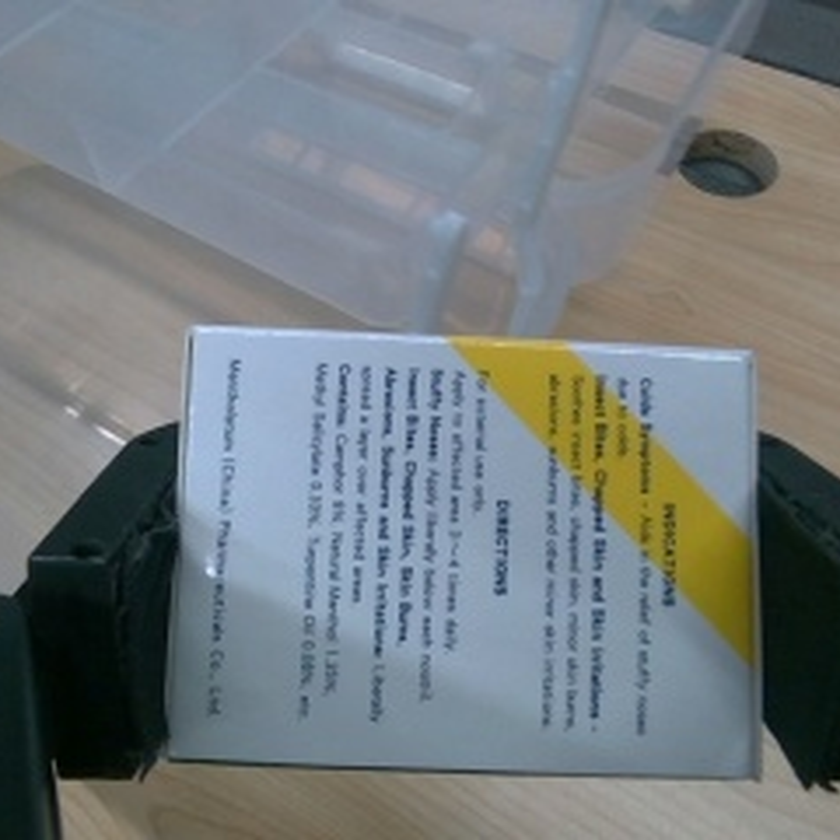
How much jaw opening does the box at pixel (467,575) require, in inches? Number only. 2.3
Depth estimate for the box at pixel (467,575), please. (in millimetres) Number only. 75
